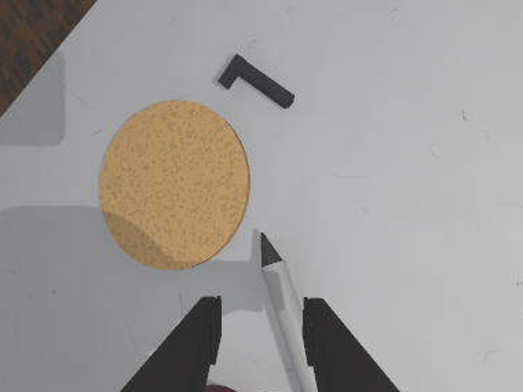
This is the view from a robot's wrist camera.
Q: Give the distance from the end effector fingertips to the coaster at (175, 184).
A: 9.9 centimetres
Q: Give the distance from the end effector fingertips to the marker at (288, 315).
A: 3.3 centimetres
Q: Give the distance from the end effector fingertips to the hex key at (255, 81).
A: 12.0 centimetres
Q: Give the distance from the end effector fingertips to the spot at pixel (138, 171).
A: 12.3 centimetres
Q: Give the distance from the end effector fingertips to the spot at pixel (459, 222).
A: 9.8 centimetres
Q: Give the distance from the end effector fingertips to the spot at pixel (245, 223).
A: 6.5 centimetres
